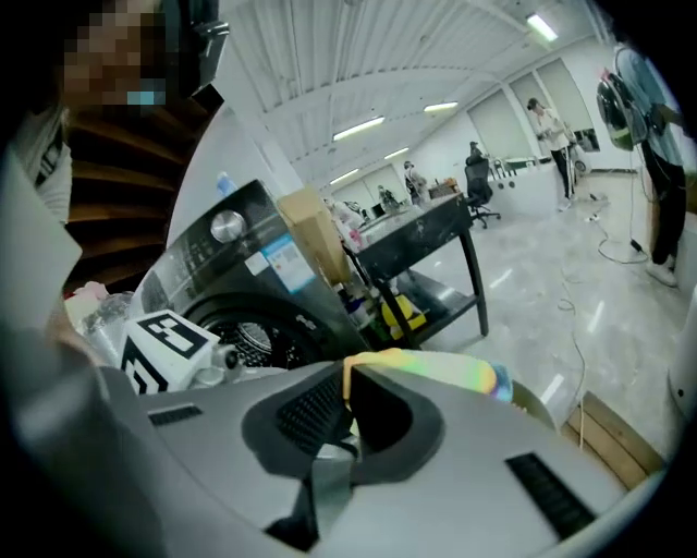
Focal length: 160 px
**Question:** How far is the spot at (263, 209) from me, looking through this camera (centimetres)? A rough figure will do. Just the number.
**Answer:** 29

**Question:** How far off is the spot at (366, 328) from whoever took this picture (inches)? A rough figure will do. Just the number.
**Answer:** 43

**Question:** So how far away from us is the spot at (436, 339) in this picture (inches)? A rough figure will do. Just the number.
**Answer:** 41

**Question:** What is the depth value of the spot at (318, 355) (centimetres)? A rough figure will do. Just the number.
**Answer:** 40

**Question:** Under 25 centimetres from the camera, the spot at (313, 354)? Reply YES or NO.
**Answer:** NO

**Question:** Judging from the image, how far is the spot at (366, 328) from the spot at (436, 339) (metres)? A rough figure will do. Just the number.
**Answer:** 0.51

